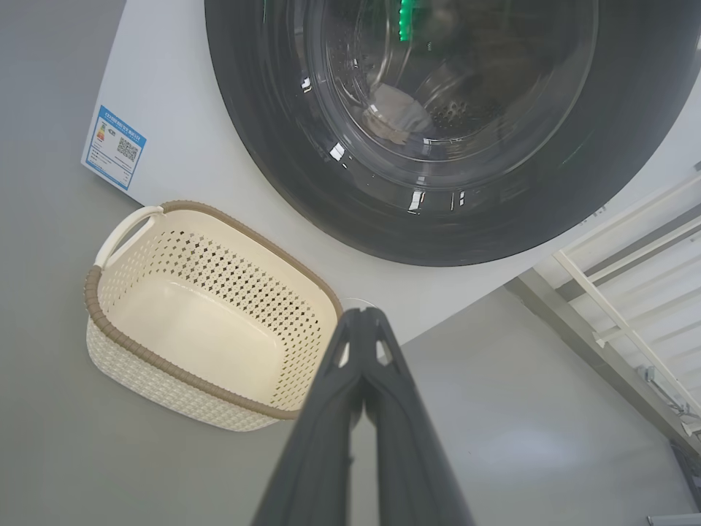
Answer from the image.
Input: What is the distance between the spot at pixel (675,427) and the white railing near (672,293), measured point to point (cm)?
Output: 65.2
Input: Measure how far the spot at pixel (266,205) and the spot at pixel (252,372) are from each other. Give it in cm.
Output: 24.0
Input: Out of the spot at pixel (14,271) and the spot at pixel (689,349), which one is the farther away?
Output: spot at pixel (689,349)
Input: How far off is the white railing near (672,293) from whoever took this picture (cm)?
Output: 122.0
